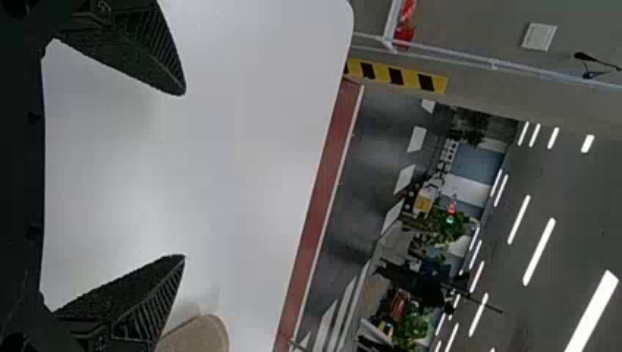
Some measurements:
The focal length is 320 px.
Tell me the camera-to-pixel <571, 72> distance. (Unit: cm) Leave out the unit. 161
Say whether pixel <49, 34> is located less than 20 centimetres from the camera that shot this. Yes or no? Yes.
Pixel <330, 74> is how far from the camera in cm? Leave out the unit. 48
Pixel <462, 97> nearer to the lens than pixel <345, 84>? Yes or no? Yes.
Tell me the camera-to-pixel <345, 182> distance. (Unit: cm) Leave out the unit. 348
